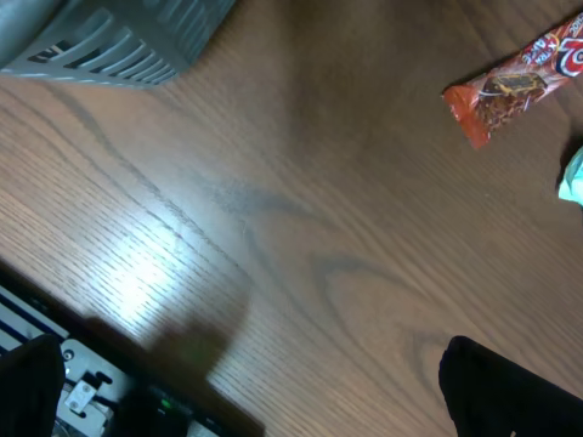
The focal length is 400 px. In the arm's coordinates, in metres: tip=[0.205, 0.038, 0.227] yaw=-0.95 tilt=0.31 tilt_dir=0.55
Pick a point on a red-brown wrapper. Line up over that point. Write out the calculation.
Red-brown wrapper: pixel (497, 96)
Going straight down, the gripper lands at: (244, 217)
Gap right in the picture ≈ 0.196 m
Gap up in the picture ≈ 0.101 m
Picture right, in the arm's axes = (cos(yaw), sin(yaw)) = (cos(-0.95), sin(-0.95)) = (0.582, -0.813)
Picture up, in the arm's axes = (-sin(yaw), cos(yaw)) = (0.813, 0.582)
Move = gap right * picture right + gap up * picture up = 0.196 * (0.582, -0.813) + 0.101 * (0.813, 0.582) = (0.196, -0.101) m
Target = tip + move = (0.205, 0.038) + (0.196, -0.101) = (0.401, -0.063) m
Distance to move = sqrt(0.196^2 + (-0.101)^2) = 0.220 m
Already lined up (within 0.02 m)? 0.220 >= 0.02, so no
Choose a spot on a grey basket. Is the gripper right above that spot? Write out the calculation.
Grey basket: pixel (124, 43)
Going straight down, the gripper lands at: (244, 217)
Gap right in the picture ≈ -0.047 m
Gap up in the picture ≈ 0.091 m
Picture right, in the arm's axes = (cos(yaw), sin(yaw)) = (cos(-0.95), sin(-0.95)) = (0.582, -0.813)
Picture up, in the arm's axes = (-sin(yaw), cos(yaw)) = (0.813, 0.582)
Move = gap right * picture right + gap up * picture up = -0.047 * (0.582, -0.813) + 0.091 * (0.813, 0.582) = (0.047, 0.091) m
Target = tip + move = (0.205, 0.038) + (0.047, 0.091) = (0.252, 0.129) m
Distance to move = sqrt(0.047^2 + 0.091^2) = 0.102 m
Lined up (within 0.02 m)? 0.102 >= 0.02, so no
